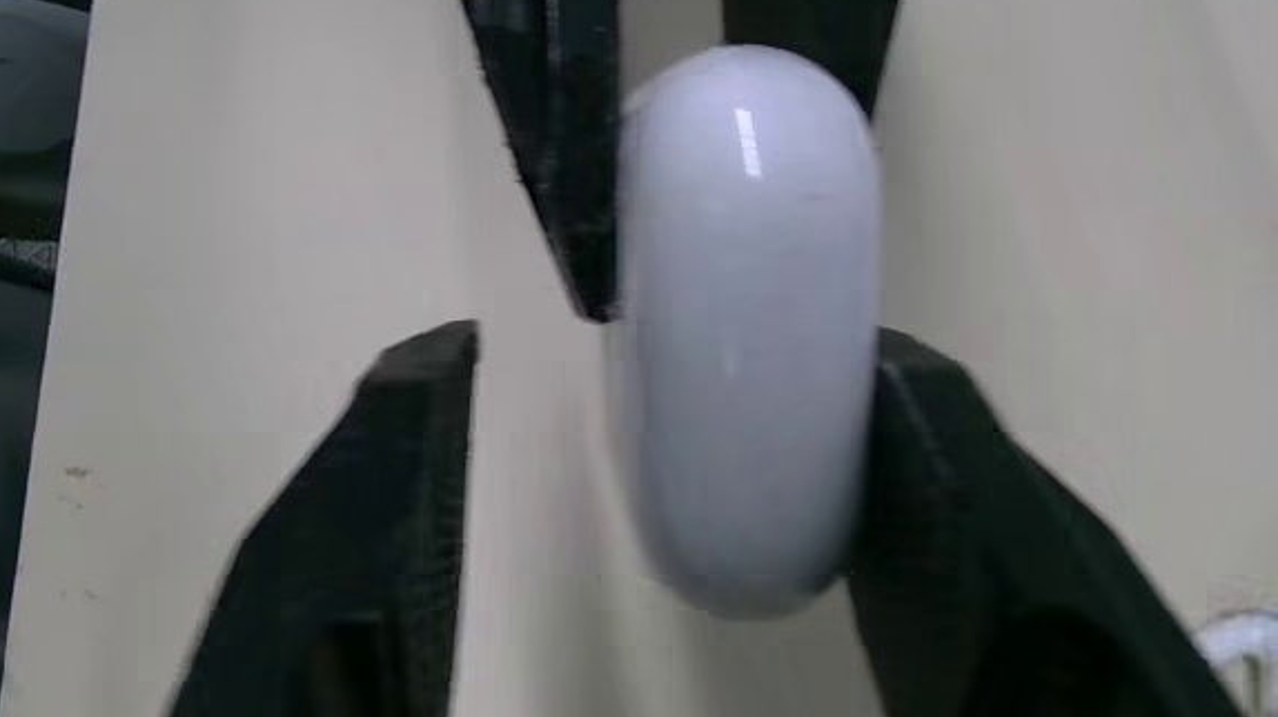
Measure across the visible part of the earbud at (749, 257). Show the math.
Actual size ≈ 5.3 cm
Edges: (749, 47), (749, 615)
Size in the image = 615 - 47 = 568 px
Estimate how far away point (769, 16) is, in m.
0.102
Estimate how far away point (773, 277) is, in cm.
7.0
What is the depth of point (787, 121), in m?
0.078
